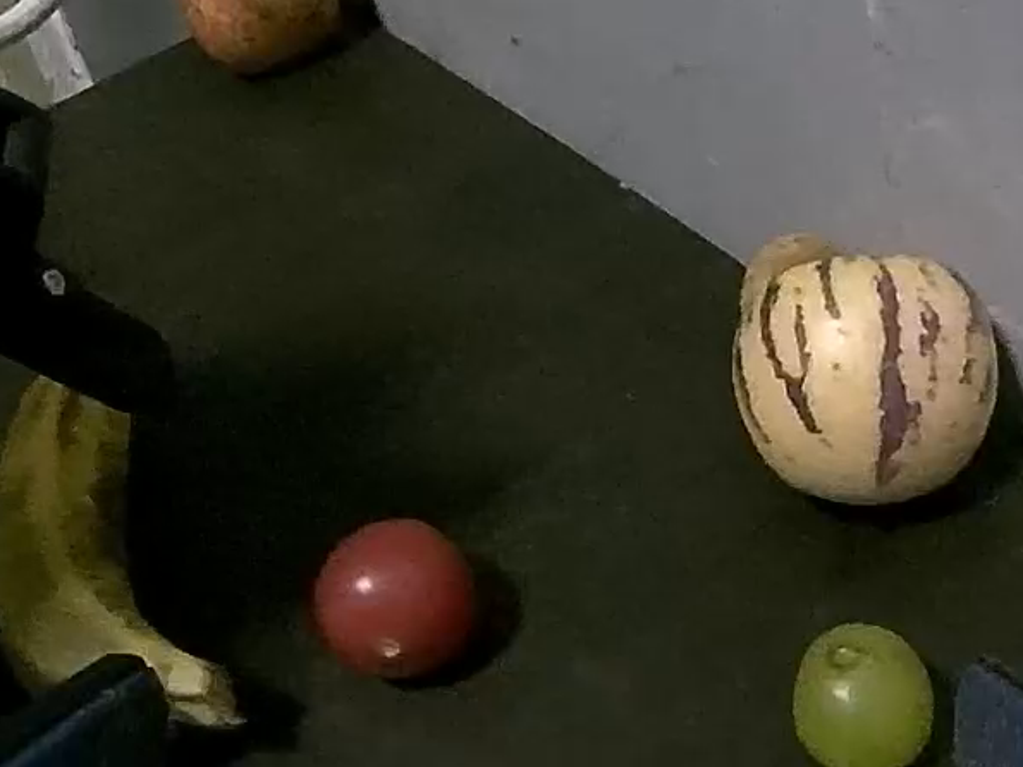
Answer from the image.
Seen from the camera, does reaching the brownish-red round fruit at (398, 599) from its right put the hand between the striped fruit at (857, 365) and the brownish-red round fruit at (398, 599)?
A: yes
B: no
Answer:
A
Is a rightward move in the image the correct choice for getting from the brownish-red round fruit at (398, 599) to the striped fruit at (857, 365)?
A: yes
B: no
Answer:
A
